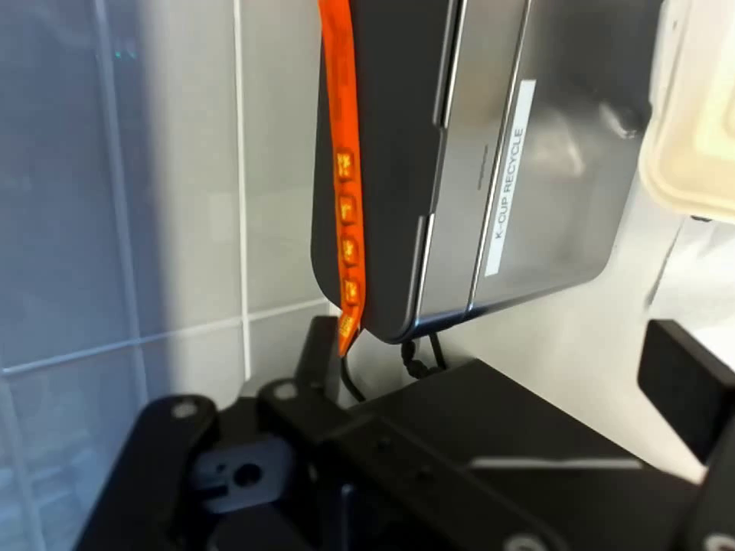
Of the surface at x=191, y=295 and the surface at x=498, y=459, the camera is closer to the surface at x=498, y=459.
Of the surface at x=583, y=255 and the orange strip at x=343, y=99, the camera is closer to the orange strip at x=343, y=99.
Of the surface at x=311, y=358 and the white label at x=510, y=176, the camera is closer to the surface at x=311, y=358.
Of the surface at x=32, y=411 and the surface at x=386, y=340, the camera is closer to the surface at x=386, y=340.
